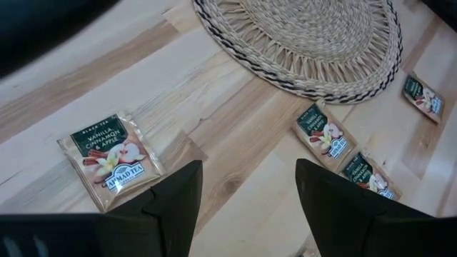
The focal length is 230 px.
1. Euclidean distance, fingertips → the pale sachet at pixel (111, 158), in m?
Measured from the fingertips, the pale sachet at pixel (111, 158) is 0.157 meters away.
